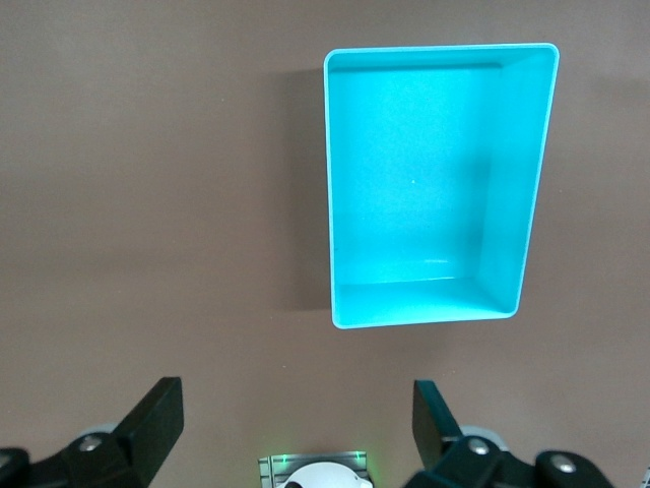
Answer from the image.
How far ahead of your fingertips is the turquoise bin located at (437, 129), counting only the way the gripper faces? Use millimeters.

374 mm.

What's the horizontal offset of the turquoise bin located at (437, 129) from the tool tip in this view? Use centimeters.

15.9 cm to the right.

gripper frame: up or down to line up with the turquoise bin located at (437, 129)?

Up.

